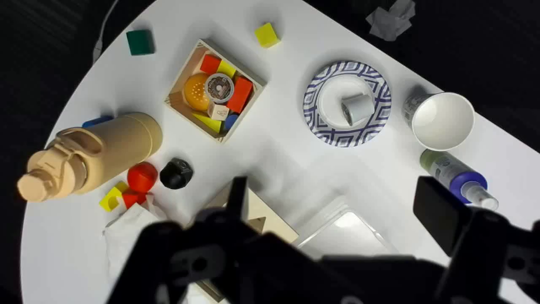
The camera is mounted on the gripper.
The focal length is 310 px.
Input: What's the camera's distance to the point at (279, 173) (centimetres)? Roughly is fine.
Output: About 64 cm.
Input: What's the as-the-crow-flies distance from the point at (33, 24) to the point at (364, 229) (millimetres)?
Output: About 1630 mm.
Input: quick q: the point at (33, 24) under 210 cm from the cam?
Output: Yep.
